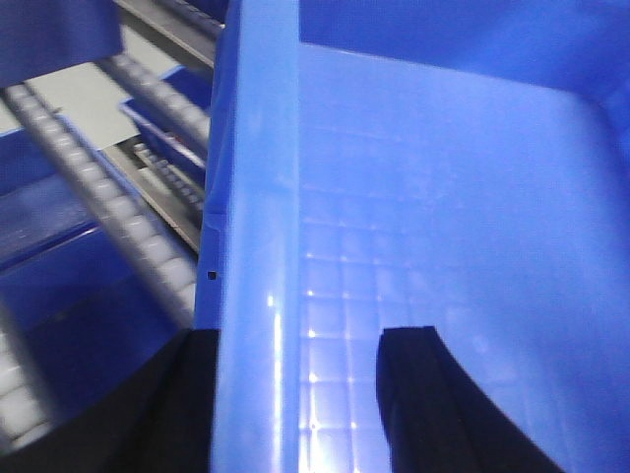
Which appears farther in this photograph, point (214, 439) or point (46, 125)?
point (46, 125)

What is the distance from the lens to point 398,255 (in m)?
0.29

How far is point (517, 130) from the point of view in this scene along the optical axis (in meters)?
0.35

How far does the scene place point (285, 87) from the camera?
6.30 inches

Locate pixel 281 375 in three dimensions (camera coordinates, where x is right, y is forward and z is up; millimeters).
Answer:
(-5, 108, -36)

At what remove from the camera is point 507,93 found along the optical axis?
14.25 inches

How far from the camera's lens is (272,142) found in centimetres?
14.7

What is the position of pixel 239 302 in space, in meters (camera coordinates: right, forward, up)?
(-0.015, 0.117, -0.021)

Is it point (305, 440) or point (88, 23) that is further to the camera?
point (88, 23)

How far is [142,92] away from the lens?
2.086 feet

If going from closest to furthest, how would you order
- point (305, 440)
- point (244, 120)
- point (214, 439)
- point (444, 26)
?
point (214, 439) → point (244, 120) → point (305, 440) → point (444, 26)

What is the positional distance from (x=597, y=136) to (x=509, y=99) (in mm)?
72

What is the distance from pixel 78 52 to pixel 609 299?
0.60m

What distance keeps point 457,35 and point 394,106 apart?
6.2 cm

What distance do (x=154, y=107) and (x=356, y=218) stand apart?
1.425ft

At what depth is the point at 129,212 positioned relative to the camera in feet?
1.67

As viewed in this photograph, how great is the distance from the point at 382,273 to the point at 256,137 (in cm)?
16.0

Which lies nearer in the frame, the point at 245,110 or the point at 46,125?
the point at 245,110

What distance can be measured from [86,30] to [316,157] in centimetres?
42.4

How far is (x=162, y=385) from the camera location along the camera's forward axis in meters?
0.09

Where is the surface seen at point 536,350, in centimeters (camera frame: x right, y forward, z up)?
(13.7, 28.8, -7.9)

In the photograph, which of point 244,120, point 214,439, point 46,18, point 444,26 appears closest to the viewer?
point 214,439

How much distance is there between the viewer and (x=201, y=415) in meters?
0.09
